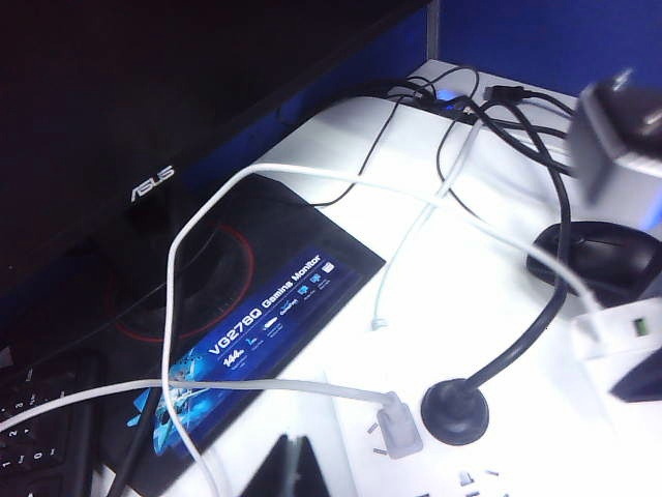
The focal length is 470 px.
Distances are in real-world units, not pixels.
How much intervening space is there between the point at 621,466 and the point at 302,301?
229mm

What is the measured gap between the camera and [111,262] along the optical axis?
1.089 feet

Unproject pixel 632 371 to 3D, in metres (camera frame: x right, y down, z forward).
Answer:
(0.135, 0.056, 0.217)

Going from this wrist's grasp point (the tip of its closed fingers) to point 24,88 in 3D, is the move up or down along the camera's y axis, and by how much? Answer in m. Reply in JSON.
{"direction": "up", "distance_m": 0.107}

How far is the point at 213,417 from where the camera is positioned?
312 mm

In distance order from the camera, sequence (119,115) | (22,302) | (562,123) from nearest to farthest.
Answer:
(119,115) → (22,302) → (562,123)

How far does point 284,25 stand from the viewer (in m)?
0.292

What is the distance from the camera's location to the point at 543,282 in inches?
14.26

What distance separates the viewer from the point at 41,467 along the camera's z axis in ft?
0.932

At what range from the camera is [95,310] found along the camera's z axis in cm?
37.9

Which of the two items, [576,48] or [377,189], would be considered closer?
[377,189]

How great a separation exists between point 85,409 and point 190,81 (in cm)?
22.1

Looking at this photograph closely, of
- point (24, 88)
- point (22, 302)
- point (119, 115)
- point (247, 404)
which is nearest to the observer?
point (24, 88)

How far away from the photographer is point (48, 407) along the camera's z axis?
307 millimetres

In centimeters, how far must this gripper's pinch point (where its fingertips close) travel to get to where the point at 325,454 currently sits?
22.2

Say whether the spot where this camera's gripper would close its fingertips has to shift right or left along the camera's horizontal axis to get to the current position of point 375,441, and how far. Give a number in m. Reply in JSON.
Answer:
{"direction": "right", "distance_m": 0.030}

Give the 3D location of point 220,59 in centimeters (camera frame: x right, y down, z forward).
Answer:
(-6.8, -10.9, 27.0)

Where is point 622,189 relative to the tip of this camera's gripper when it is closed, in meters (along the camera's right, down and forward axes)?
(0.103, -0.058, 0.062)

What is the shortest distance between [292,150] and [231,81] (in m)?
0.226

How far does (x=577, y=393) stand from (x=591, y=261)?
9.6 cm

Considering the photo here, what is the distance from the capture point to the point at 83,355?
1.109ft

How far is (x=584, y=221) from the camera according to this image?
0.367 metres

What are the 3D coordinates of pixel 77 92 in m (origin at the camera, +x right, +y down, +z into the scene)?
(-0.122, -0.073, 0.220)

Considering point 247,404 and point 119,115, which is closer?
point 119,115

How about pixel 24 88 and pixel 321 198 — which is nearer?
pixel 24 88

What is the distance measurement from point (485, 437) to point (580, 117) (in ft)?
0.600

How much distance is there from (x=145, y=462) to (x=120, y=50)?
0.241 meters
